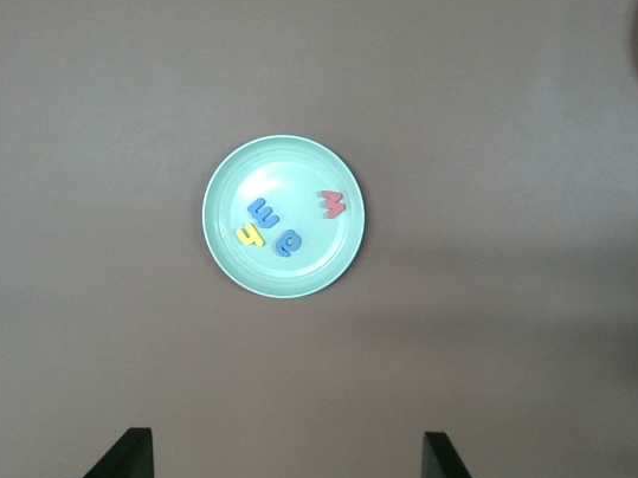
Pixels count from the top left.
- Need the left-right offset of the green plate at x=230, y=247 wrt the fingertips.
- Left by 4.0 in
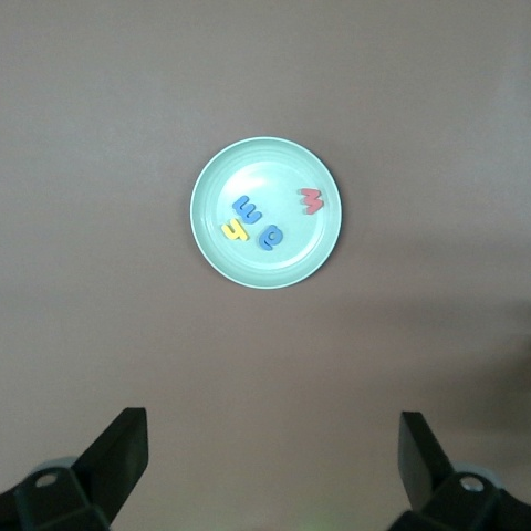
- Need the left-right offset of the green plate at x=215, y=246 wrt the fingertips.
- Left by 4.2 in
